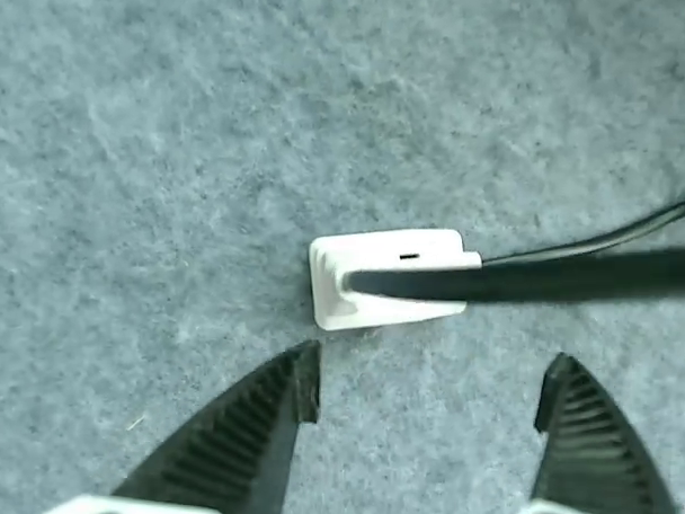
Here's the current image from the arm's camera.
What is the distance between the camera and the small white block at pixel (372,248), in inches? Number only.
6.1
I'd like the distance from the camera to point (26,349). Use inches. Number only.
6.7
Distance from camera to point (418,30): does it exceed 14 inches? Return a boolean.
False
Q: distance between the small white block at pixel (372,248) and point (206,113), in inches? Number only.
2.9
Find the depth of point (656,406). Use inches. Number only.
7.2
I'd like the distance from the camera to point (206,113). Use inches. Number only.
6.8
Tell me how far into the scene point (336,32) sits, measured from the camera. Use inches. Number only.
7.0
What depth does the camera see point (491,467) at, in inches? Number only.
7.1
